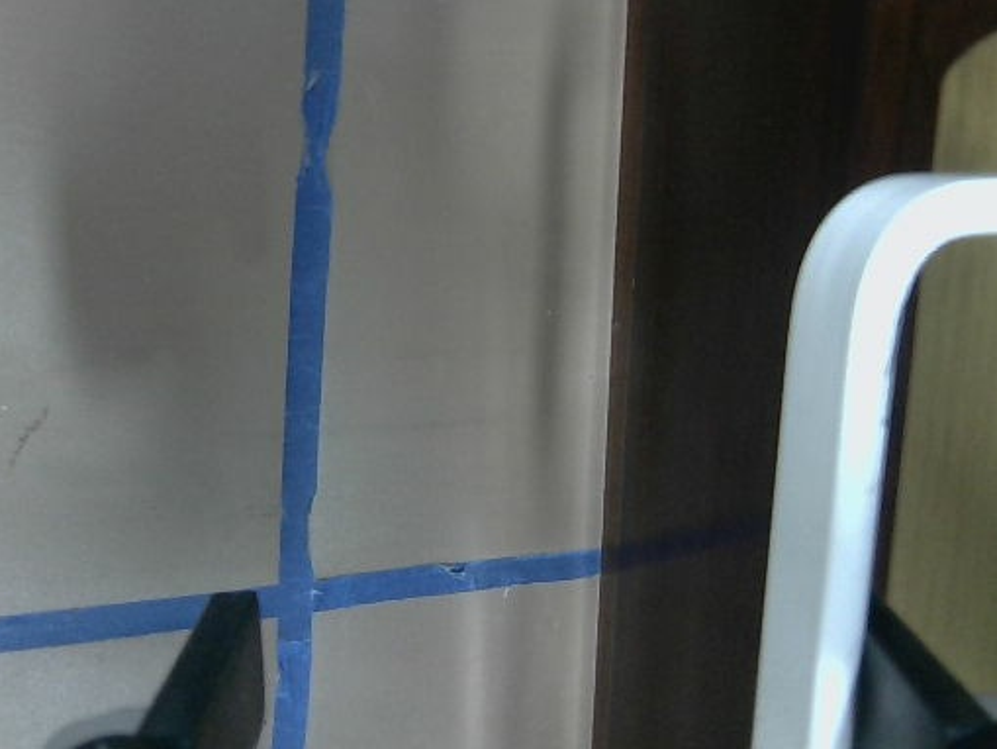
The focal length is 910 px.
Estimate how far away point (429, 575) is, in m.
0.282
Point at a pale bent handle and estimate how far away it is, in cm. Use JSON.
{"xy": [870, 249], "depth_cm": 13.6}
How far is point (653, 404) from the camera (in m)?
0.269
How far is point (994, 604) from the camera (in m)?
0.147
